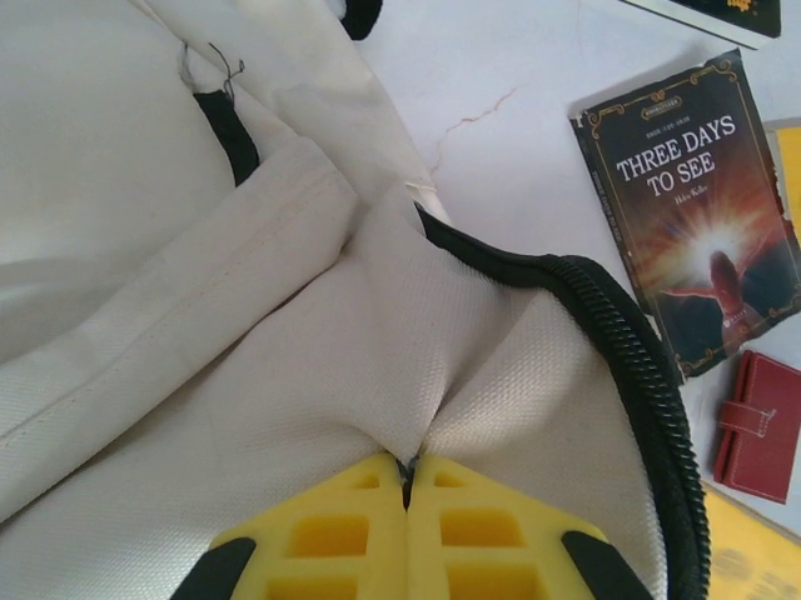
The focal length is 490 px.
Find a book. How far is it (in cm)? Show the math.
Pixel: (677, 155)
Endpoints: (654, 84), (746, 339)
Size in pixels = √((746 - 654)² + (339 - 84)²) = 271 px
Physical size ≈ 20.4 cm
Depth = focal length × physical size / size in pixels = 490 × 20.4 / 271 = 36.9 cm
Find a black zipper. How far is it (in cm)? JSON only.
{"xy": [677, 468], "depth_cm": 8.1}
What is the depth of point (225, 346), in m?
0.210
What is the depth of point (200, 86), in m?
0.250
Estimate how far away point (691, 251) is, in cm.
36.1
